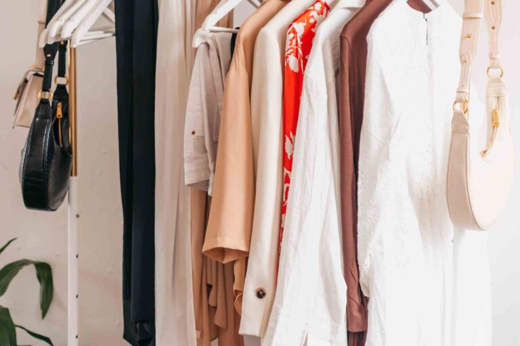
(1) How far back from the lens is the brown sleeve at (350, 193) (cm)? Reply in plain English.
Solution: The range from the camera to the brown sleeve at (350, 193) is 142.3 centimeters.
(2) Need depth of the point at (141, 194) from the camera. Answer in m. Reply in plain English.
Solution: Looking through the camera, the point at (141, 194) is about 1.601 meters away.
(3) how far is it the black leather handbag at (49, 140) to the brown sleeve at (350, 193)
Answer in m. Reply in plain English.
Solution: The straight-line distance between the black leather handbag at (49, 140) and the brown sleeve at (350, 193) is 0.622 meters.
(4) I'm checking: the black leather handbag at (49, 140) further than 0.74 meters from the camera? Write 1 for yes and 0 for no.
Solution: 1
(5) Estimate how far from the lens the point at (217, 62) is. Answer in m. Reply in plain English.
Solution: Seen from the camera, the point at (217, 62) lies at a depth of 1.522 meters.
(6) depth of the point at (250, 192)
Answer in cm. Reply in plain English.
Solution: In this image, the depth of the point at (250, 192) is roughly 146.2 centimeters.
